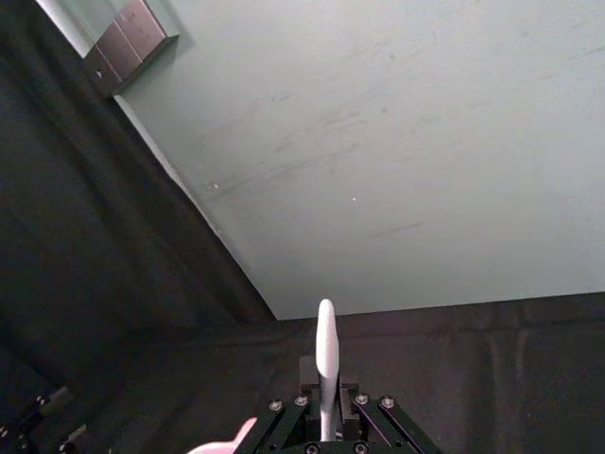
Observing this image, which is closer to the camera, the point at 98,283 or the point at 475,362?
the point at 475,362

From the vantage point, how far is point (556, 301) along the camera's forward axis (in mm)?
348

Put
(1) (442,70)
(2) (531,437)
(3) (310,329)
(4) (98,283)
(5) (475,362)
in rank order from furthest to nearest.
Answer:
(4) (98,283) > (1) (442,70) > (3) (310,329) > (5) (475,362) > (2) (531,437)

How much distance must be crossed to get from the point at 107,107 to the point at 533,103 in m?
0.857

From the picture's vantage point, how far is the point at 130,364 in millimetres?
732

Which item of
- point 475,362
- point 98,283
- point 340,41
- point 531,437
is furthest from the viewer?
point 98,283

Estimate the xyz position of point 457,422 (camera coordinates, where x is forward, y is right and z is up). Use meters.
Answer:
(0.306, 0.129, -0.162)

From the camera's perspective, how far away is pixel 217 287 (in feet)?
3.288

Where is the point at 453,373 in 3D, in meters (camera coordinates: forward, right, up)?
(0.343, 0.140, -0.135)

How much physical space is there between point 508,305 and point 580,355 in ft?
0.263

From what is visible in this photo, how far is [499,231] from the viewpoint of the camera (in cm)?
66.9

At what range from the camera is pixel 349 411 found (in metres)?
0.131

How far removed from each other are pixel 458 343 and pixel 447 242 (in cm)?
39.1

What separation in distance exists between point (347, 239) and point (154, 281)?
1.641ft

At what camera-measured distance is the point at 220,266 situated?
98.2cm

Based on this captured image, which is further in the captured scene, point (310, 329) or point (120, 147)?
point (120, 147)

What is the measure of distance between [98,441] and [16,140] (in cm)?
62.9

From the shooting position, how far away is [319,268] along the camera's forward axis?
2.986 feet

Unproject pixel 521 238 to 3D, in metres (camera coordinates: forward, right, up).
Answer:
(0.660, 0.392, -0.020)

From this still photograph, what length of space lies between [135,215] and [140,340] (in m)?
0.298

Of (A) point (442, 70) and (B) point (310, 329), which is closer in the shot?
(B) point (310, 329)

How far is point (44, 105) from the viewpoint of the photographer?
809 millimetres

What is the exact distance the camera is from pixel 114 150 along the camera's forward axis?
87.2cm
